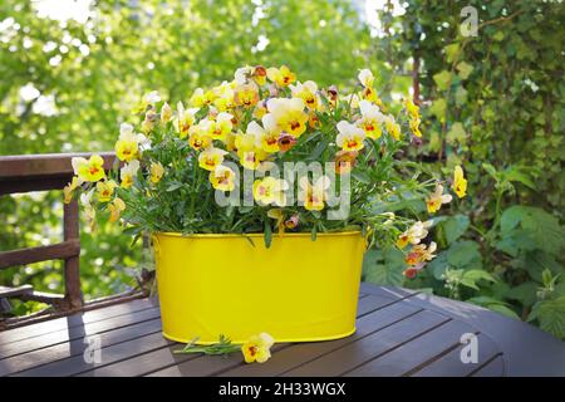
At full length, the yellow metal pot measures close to 0.26 m.
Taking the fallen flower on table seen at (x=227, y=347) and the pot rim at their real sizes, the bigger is the pot rim.
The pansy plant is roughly 0.49 m across.
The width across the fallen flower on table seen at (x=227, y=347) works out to 0.04 m.
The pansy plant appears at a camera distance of 1.49 m.
